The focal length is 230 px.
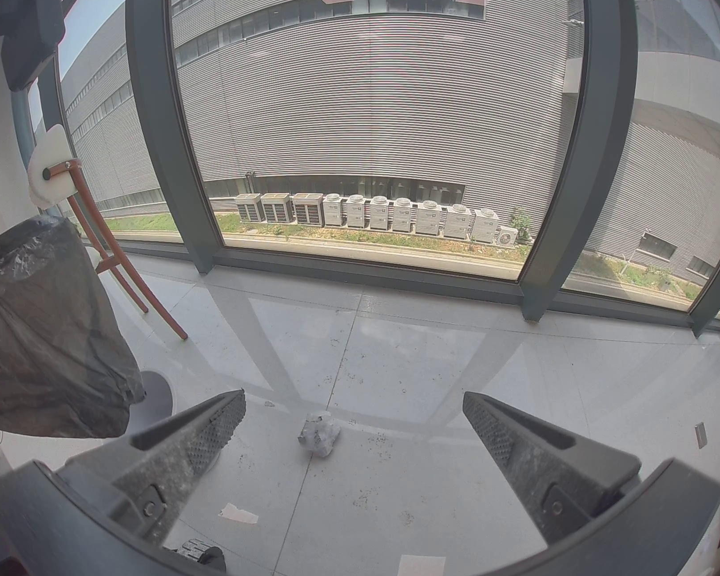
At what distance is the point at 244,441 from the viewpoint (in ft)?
1.62

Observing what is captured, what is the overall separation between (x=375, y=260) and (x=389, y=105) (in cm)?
54.1

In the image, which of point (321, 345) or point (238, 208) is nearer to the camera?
point (321, 345)

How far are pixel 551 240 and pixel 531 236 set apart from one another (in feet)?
0.40

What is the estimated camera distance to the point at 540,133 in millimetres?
513

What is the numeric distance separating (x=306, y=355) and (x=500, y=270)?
2.544ft

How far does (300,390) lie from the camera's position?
603 mm

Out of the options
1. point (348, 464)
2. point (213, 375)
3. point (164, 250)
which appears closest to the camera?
point (348, 464)

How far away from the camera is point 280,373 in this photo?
0.64m

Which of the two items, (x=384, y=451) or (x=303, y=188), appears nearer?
(x=384, y=451)

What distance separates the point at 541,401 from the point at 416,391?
0.38 metres

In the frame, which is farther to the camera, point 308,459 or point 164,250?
point 164,250

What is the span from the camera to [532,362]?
0.61 metres

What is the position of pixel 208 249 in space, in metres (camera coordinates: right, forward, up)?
(-0.720, 0.973, 0.183)

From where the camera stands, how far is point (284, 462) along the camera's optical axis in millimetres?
463

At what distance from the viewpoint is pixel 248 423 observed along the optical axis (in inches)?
20.81

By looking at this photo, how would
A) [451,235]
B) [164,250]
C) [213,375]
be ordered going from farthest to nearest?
[164,250]
[451,235]
[213,375]

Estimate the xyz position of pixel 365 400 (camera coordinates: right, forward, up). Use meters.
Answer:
(0.016, 0.577, -0.298)

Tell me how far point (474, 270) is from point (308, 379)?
2.313 feet

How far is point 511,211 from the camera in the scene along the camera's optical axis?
693 mm

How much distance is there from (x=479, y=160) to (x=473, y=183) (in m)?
0.08

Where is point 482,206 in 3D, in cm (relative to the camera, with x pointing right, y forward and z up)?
(41.9, 71.3, 27.9)

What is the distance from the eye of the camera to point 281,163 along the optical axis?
2.555ft
